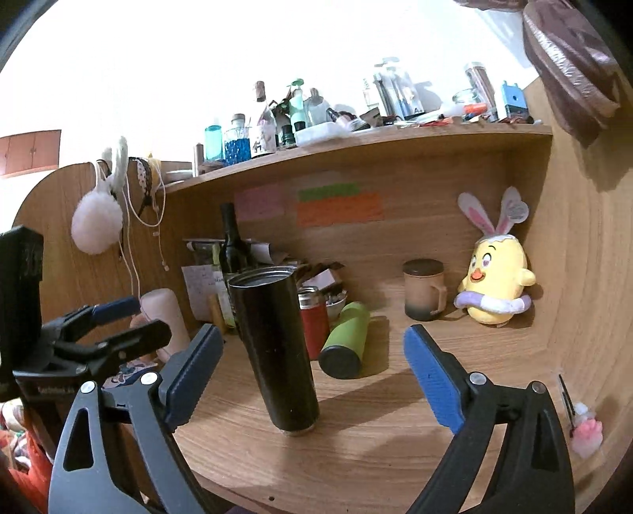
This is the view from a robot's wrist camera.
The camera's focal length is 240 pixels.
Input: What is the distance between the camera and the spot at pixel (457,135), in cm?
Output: 26.2
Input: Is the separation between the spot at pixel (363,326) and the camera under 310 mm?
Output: no
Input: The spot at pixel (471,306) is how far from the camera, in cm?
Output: 38.5
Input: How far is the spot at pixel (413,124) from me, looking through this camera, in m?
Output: 0.278
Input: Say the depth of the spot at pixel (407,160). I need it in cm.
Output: 47.2
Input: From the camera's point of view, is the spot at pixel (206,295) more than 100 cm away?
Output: no
